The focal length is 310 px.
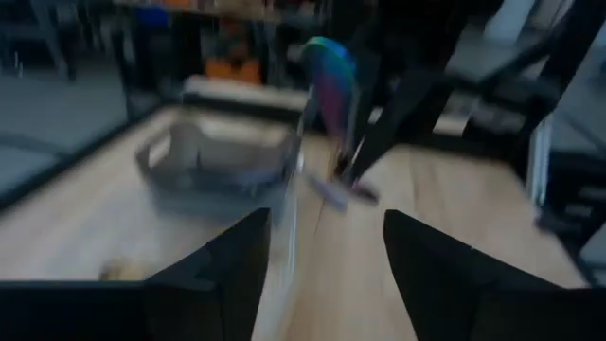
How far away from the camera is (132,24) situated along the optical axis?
2.852m

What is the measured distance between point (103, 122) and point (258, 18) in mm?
1529

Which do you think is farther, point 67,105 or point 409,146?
point 67,105

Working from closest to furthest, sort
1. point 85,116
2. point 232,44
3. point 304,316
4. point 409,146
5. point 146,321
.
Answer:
point 146,321
point 304,316
point 409,146
point 85,116
point 232,44

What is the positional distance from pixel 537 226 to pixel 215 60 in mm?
2625

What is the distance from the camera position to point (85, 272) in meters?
0.326

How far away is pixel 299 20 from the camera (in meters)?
0.229

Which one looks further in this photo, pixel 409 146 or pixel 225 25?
pixel 225 25

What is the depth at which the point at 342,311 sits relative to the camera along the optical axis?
314 millimetres

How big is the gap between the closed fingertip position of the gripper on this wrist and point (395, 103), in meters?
0.115

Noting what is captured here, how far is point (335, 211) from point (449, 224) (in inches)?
6.38

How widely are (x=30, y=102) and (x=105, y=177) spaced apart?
293.8 centimetres

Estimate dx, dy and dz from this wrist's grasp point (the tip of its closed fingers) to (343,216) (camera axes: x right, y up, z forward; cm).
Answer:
(4.3, -4.1, 32.2)

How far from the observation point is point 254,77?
2718 millimetres

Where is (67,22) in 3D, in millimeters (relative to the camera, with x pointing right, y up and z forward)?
(-2444, 1555, 3123)

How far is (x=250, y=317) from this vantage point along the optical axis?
0.266 ft

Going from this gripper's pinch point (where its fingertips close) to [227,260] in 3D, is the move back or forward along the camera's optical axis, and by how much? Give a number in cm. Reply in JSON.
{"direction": "back", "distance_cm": 4.2}

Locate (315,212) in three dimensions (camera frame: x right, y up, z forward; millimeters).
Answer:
(15, -56, 434)

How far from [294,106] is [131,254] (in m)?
0.463

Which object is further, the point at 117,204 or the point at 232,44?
the point at 232,44

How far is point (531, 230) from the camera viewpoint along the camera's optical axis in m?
0.437

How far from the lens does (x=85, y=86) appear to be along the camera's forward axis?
2901 mm

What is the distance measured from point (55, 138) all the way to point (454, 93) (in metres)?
2.672

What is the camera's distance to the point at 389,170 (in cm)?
53.9

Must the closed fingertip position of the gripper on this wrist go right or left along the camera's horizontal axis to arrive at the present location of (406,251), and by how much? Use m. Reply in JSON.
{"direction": "right", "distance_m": 0.019}

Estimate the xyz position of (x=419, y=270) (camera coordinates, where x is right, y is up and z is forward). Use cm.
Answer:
(3.1, -2.6, 8.1)

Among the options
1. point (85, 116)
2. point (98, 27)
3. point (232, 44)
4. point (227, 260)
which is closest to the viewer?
point (227, 260)
